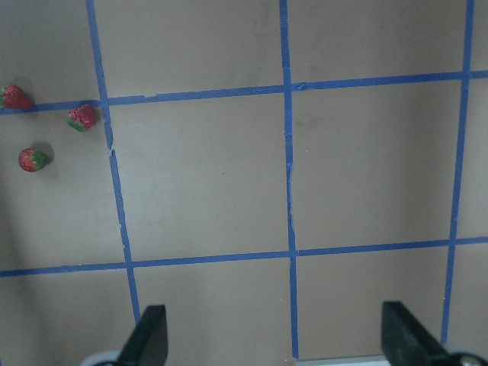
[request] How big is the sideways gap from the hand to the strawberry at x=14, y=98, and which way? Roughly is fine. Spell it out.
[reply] left by thirty-one centimetres
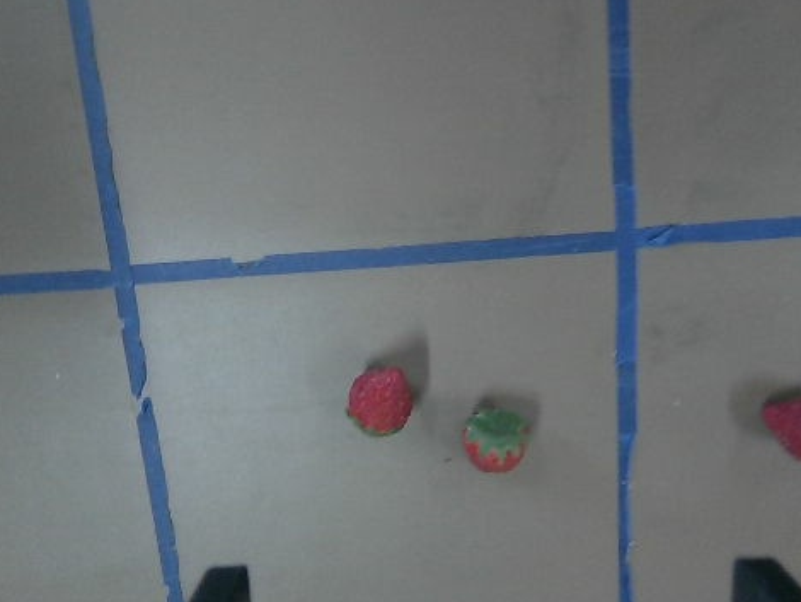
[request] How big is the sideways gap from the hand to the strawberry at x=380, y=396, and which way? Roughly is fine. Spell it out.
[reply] left by four centimetres
